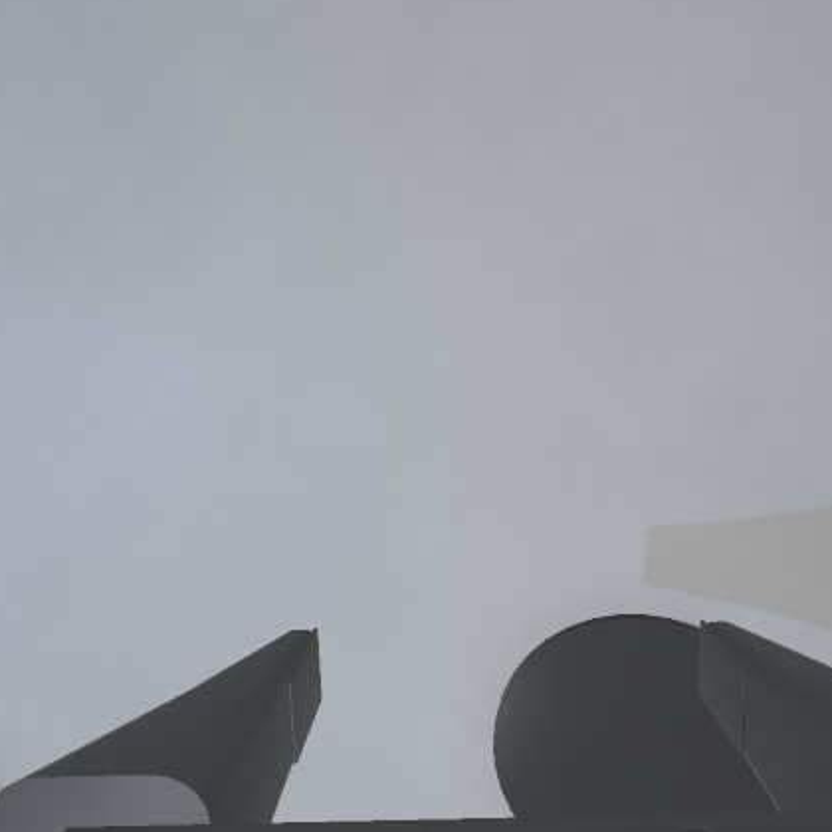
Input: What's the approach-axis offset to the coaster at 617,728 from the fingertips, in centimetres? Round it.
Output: 6 cm
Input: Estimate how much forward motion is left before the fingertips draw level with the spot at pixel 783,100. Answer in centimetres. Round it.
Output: 6 cm
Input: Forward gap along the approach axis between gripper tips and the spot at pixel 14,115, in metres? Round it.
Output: 0.11 m
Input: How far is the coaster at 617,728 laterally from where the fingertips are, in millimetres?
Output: 43 mm right
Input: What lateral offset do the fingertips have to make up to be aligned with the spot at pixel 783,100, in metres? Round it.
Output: 0.08 m right
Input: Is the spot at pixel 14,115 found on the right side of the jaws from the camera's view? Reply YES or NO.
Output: NO
